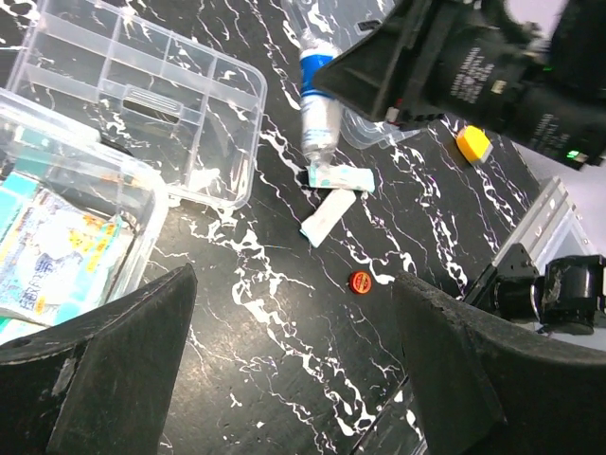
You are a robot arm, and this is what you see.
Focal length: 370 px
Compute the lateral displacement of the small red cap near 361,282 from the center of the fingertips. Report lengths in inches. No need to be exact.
Right: 3 in.

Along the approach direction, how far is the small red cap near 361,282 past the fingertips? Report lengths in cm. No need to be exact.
14 cm.

